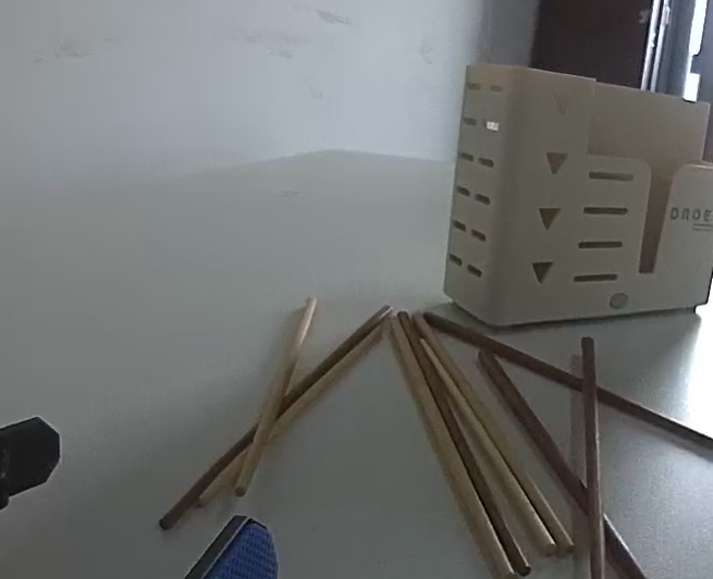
camera-to-point at (93, 149) distance: 36.3 in
camera-to-point at (627, 70) distance: 88.3 in
camera-to-point at (196, 432) distance: 12.2 in
camera-to-point at (220, 41) distance: 43.1 in
